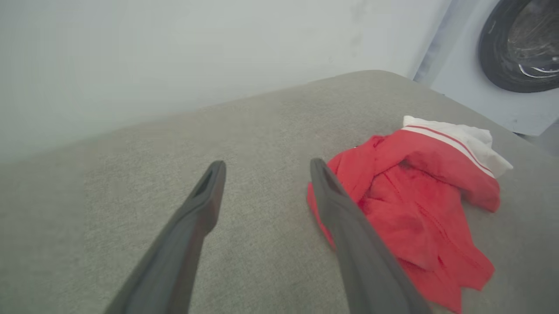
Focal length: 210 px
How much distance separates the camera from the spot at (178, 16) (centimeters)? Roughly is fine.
42

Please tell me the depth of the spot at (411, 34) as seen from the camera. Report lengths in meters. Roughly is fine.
0.84

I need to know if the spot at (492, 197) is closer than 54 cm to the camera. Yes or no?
Yes

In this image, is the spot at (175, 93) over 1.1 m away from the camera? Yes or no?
No

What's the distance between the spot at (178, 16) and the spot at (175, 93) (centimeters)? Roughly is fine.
17

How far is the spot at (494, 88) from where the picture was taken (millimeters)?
934

